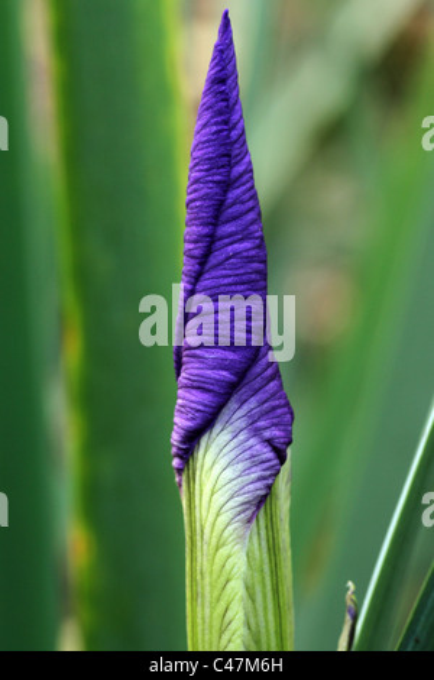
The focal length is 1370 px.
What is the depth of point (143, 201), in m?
0.252
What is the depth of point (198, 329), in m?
0.202
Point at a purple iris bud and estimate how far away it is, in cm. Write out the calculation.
Pixel: (216, 275)
Opposite edges: (224, 15), (250, 518)
Span in pixels = √((250 − 224)² + (518 − 15)²) = 504 px
True span ≈ 7.3 cm
Distance = focal length × true span ÷ span in pixels = 1370 × 7.3 ÷ 504 = 19.8 cm
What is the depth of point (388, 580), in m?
0.209
